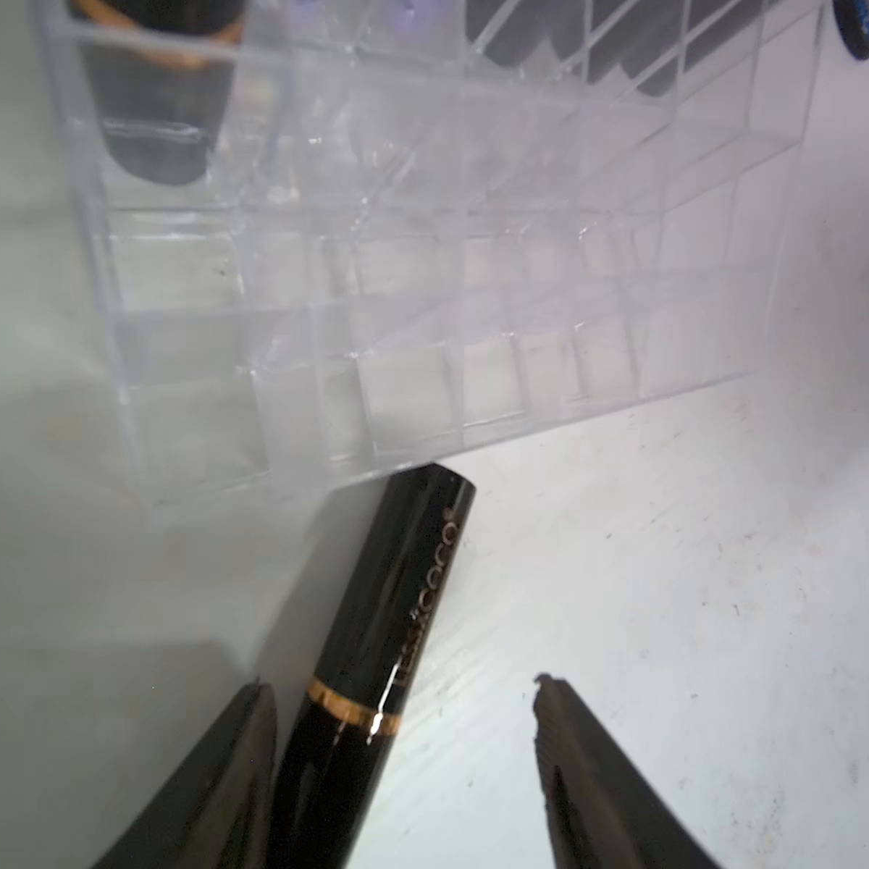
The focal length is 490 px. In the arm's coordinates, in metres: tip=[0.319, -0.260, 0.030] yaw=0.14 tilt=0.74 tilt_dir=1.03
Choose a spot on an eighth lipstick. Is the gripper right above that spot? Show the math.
Eighth lipstick: pixel (384, 639)
Where the gripper would land: (399, 695)
Error right in the picture: about -0.003 m
Error up in the picture: about 0.010 m
Picture right, in the arm's axes = (cos(yaw), sin(yaw)) = (cos(0.14), sin(0.14)) = (0.990, 0.140)
Picture up, in the arm's axes = (-sin(yaw), cos(yaw)) = (-0.140, 0.990)
Move = error right * picture right + error up * picture up = -0.003 * (0.990, 0.140) + 0.010 * (-0.140, 0.990) = (-0.004, 0.009) m
Target = tip + move = (0.319, -0.260) + (-0.004, 0.009) = (0.315, -0.251) m
Distance to move = sqrt((-0.004)^2 + 0.009^2) = 0.010 m
Lined up (within 0.02 m)? 0.010 < 0.02, so yes
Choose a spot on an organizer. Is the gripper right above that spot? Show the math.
Organizer: pixel (474, 377)
Where the gripper would land: (399, 695)
Error right in the picture: about 0.028 m
Error up in the picture: about 0.065 m
Picture right, in the arm's axes = (cos(yaw), sin(yaw)) = (cos(0.14), sin(0.14)) = (0.990, 0.140)
Picture up, in the arm's axes = (-sin(yaw), cos(yaw)) = (-0.140, 0.990)
Move = error right * picture right + error up * picture up = 0.028 * (0.990, 0.140) + 0.065 * (-0.140, 0.990) = (0.019, 0.068) m
Target = tip + move = (0.319, -0.260) + (0.019, 0.068) = (0.338, -0.192) m
Distance to move = sqrt(0.019^2 + 0.068^2) = 0.071 m
Lined up (within 0.02 m)? 0.071 >= 0.02, so no
